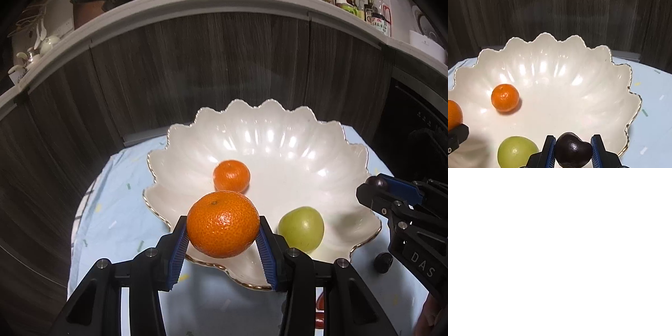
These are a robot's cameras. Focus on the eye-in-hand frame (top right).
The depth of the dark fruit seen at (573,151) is 10 cm.
